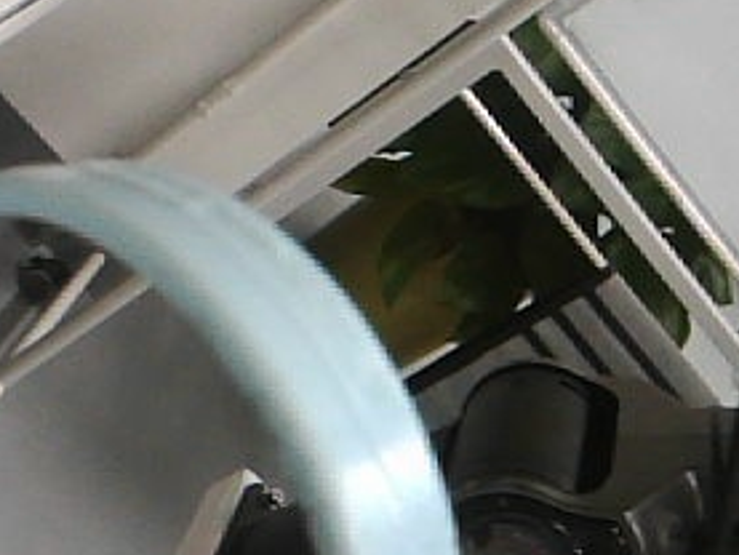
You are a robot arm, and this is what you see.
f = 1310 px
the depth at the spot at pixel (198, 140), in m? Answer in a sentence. In camera coordinates, the spot at pixel (198, 140) has a depth of 1.577 m.
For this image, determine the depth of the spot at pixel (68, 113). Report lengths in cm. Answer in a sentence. The estimated depth of the spot at pixel (68, 113) from the camera is 163.5 cm.
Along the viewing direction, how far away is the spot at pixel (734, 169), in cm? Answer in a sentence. From the viewpoint of this photo, the spot at pixel (734, 169) is 117.6 cm away.
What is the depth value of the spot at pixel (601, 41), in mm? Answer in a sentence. From where the picture was taken, the spot at pixel (601, 41) is about 1158 mm away.
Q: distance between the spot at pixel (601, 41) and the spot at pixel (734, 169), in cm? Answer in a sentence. The spot at pixel (734, 169) lies at a distance from the spot at pixel (601, 41) of about 16.8 cm.
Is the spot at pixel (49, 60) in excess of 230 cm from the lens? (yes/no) No.
